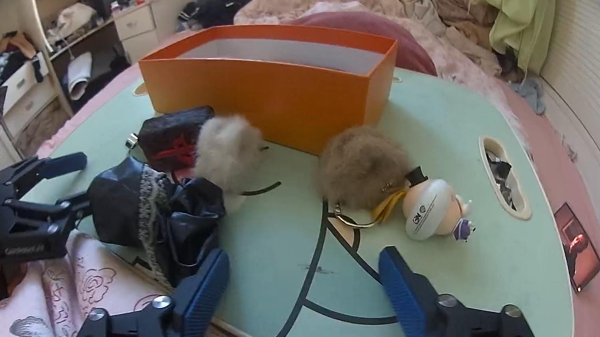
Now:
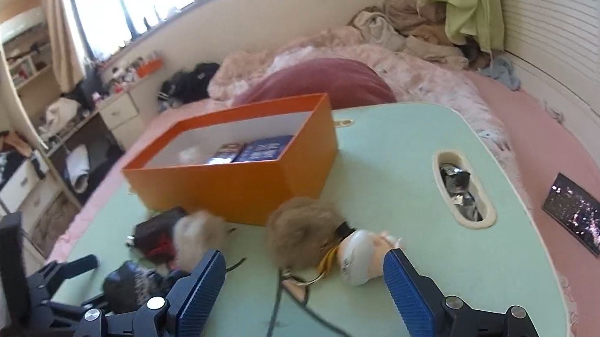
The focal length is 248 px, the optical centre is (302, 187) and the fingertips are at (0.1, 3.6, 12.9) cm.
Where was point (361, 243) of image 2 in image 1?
[443, 192]
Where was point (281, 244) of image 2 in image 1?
[344, 172]
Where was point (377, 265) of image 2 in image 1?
[448, 221]
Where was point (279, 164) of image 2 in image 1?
[367, 80]
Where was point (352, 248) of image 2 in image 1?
[433, 195]
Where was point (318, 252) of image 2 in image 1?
[378, 193]
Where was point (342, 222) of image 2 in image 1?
[417, 165]
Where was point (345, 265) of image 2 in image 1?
[419, 212]
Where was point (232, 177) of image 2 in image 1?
[287, 87]
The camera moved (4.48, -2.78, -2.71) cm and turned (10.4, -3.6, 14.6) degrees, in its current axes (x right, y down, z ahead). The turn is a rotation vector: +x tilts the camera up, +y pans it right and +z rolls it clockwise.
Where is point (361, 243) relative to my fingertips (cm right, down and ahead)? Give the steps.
In image 1: (443, 192)
Lens distortion: too large to triangulate
Estimated depth ≈ 13.4 cm
Right of the camera ≈ 3.3 cm
Down from the camera ≈ 3.2 cm
From the fingertips = (right, down, depth) − fingertips = (3.3, 3.2, 13.4) − (0.1, 3.6, 12.9) = (3.2, -0.4, 0.5) cm
Between the fingers? maybe
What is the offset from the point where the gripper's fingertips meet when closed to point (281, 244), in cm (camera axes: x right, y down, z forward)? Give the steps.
In image 1: (344, 172)
Lens distortion: small
Without the rotation = (344, 172) rotated by (-10.4, 3.6, -14.6) degrees = (361, 204)
Shift in x = 361 − 281 = 80 px
Pixels from centre = 361 − 302 = 59 px
Depth = (focal length × move right − pixels from centre × move ahead) ÷ shift = (248 × 4.48 − 59 × (-2.71)) ÷ 80 = (1111.04 − (-159.89)) ÷ 80 = 1270.93 ÷ 80 = 15.9 cm
Right of the camera ≈ -1.4 cm
Down from the camera ≈ 3.8 cm
From the fingertips = (right, down, depth) − fingertips = (-1.4, 3.8, 15.9) − (0.1, 3.6, 12.9) = (-1.5, 0.2, 3.0) cm
Between the fingers? no
